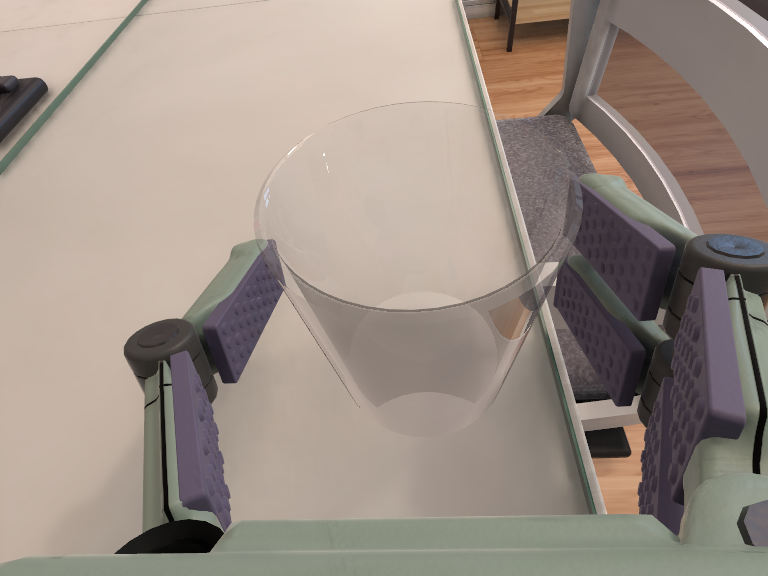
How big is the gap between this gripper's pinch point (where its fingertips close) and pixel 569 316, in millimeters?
48

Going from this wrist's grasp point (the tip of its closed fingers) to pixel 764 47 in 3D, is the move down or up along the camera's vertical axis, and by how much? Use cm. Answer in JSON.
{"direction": "up", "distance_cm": 19.2}

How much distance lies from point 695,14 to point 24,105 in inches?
23.19

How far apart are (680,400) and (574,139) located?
647mm

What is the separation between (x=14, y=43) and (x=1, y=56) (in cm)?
2.6

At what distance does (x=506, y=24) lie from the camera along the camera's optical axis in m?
1.950

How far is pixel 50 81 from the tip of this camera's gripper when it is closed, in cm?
36.8

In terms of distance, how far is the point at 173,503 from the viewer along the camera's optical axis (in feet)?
0.199

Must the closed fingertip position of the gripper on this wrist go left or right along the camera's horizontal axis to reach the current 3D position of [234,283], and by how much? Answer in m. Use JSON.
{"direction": "left", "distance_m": 0.050}

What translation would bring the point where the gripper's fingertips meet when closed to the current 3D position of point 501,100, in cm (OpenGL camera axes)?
(42.2, 68.5, -145.1)

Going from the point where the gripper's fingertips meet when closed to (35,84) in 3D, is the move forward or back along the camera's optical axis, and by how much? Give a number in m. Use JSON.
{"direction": "forward", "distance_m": 0.177}

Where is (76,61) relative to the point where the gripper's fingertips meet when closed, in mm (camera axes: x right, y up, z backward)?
(-260, 179, -219)

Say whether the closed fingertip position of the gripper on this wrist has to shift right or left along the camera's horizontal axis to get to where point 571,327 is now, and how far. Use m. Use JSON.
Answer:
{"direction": "right", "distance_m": 0.047}

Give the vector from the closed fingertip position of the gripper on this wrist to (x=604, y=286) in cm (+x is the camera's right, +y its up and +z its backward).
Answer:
(5.1, -0.5, 1.1)

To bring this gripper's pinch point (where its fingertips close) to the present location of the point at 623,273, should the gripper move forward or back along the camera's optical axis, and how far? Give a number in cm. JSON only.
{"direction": "back", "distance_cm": 3.2}

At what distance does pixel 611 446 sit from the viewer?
0.457 meters

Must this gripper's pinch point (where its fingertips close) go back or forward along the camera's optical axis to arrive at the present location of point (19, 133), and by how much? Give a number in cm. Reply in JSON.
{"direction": "forward", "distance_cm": 15.6}

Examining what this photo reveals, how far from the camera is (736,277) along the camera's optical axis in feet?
0.239

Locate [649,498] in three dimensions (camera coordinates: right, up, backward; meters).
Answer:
(0.046, -0.036, -0.074)

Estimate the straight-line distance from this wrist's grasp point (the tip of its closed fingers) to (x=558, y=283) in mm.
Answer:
47
